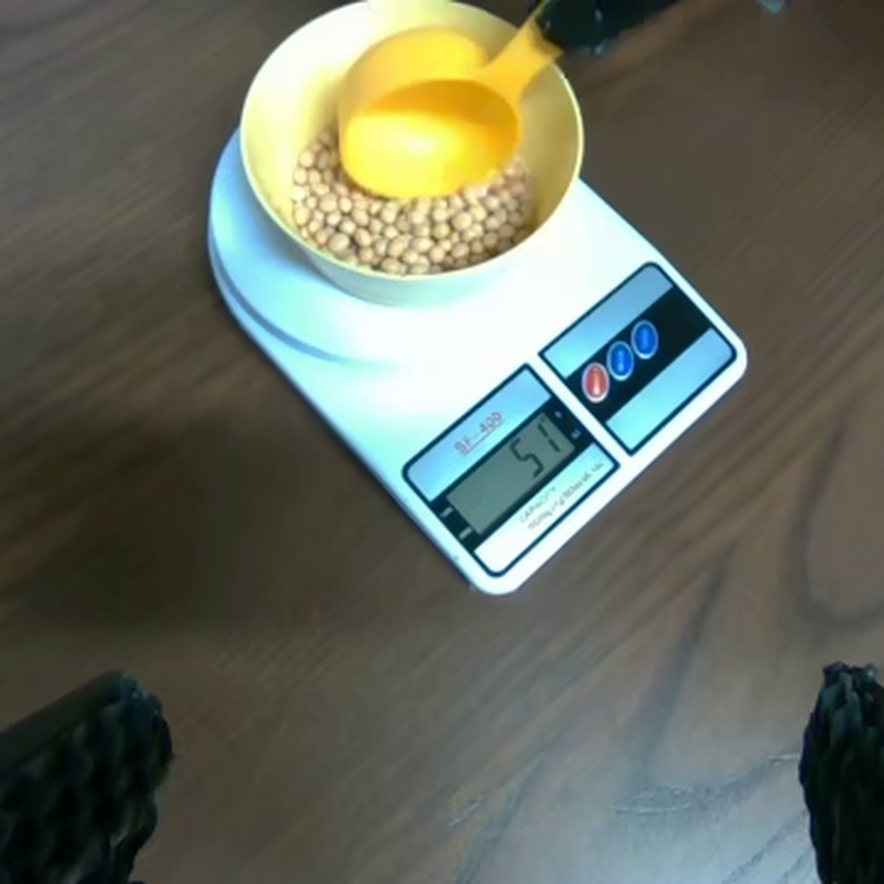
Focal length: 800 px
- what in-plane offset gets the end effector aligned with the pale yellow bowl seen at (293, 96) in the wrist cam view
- 0.076m left; 0.057m up
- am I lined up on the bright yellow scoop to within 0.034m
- No
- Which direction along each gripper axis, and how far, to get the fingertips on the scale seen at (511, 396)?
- 0.008m right; 0.051m down; 0.223m forward
